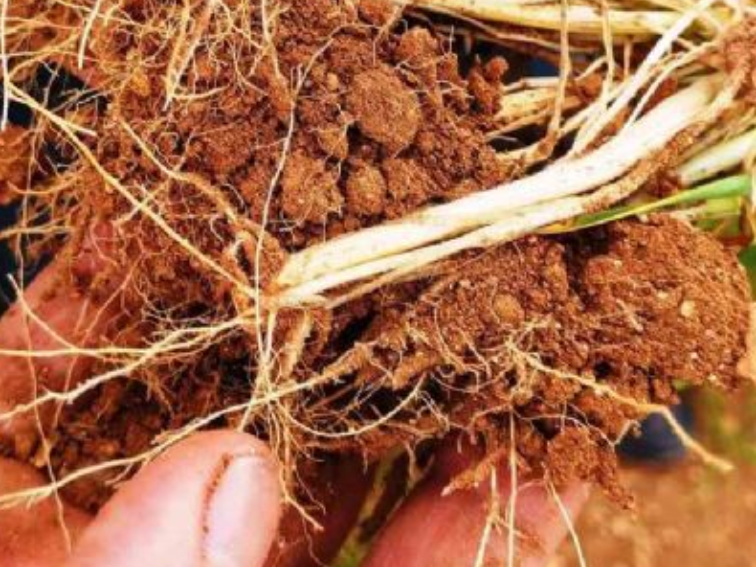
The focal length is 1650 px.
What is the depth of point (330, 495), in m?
0.239
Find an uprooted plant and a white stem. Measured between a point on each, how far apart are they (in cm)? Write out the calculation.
Uprooted plant: pixel (489, 123), depth: about 23.1 cm
White stem: pixel (494, 204), depth: about 21.8 cm
Offset in the image plane: about 1.0 cm
Depth offset = 23.1 - 21.8 = 1.3 cm
Straight-line distance = sqrt(offset in the image plane^2 + depth offset^2) = sqrt(1.0^2 + 1.3^2) = 1.6 cm
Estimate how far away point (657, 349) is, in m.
0.216
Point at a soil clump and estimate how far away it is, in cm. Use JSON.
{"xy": [299, 158], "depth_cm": 21.5}
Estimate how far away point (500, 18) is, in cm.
23.5
